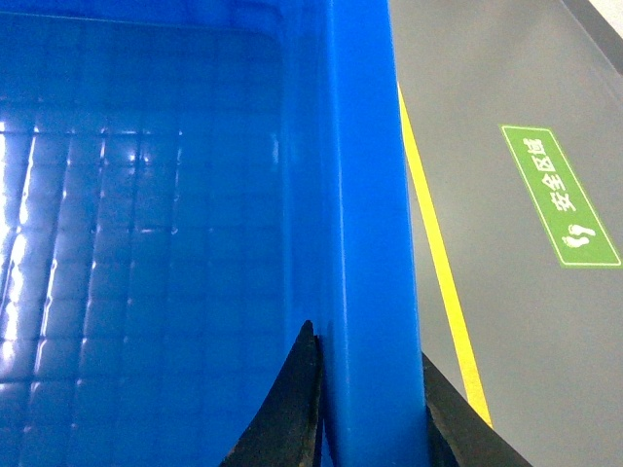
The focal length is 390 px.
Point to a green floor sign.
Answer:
(560, 195)

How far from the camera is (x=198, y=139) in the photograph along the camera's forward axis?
244 mm

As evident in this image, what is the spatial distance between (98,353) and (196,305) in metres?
0.056

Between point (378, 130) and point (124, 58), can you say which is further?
point (124, 58)

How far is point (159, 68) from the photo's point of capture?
0.825 feet

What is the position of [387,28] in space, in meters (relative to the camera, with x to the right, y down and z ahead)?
(0.015, -0.046, 0.086)

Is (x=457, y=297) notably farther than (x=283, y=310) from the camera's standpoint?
Yes

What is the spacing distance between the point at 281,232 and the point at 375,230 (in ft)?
0.544

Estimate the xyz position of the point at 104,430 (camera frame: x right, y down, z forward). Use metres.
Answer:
(-0.107, 0.097, 0.194)

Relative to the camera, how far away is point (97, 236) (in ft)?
0.731

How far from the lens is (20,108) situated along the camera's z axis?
9.30 inches

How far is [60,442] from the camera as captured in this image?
0.624ft

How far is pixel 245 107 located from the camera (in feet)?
0.832

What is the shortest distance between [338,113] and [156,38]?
0.234m

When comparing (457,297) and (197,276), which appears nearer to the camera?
(197,276)

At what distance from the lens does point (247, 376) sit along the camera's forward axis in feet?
0.691

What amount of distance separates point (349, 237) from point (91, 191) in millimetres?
211

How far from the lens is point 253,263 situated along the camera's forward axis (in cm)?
23.0
